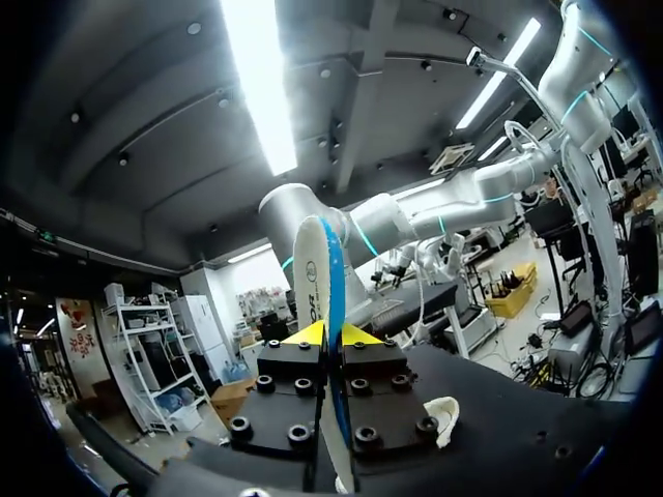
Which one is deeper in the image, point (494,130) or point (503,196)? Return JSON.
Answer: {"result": "point (494,130)"}
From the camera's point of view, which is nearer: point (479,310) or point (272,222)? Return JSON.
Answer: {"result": "point (272,222)"}
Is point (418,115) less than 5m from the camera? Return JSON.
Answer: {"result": true}
